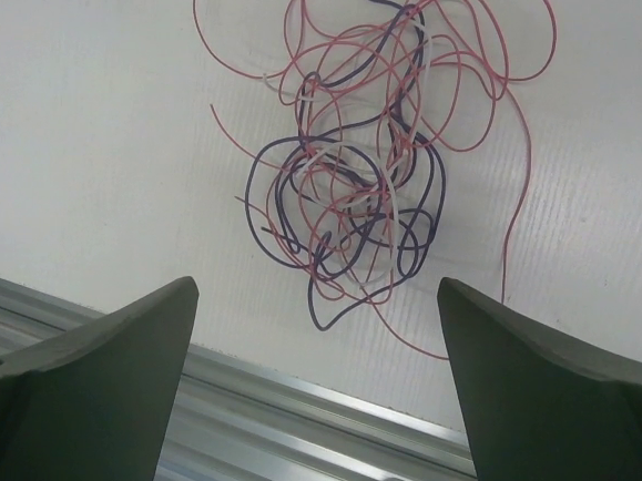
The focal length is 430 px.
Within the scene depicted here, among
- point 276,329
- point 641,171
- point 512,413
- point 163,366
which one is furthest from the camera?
point 276,329

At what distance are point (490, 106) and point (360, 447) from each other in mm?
220

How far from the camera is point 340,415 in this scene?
28.1 centimetres

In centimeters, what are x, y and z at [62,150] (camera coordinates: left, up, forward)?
(18.6, 6.6, 30.8)

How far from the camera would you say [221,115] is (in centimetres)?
27.1

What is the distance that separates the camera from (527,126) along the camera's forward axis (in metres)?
0.224

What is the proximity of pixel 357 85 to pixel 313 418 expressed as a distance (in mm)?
212

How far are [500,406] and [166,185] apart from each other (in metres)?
0.249

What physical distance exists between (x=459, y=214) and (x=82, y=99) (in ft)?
0.866

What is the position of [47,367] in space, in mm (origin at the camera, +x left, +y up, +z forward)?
(45, -21, 71)

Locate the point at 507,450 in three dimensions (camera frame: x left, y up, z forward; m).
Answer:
(-0.042, -0.047, 0.096)

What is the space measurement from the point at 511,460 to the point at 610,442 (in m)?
0.037

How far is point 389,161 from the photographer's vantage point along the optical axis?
0.246m

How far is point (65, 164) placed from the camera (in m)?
0.309

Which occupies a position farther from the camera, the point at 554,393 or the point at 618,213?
the point at 618,213

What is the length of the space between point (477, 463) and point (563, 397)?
0.172 feet

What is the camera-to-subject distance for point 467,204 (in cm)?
23.7

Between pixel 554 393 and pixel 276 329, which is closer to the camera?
pixel 554 393

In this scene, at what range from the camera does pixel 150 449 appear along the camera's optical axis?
0.110 meters

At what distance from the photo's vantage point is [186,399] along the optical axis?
310mm

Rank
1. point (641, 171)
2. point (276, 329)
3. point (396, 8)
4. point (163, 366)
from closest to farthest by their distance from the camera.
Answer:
point (163, 366)
point (641, 171)
point (396, 8)
point (276, 329)

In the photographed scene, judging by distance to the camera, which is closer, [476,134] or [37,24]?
[476,134]

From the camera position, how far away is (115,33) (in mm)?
284
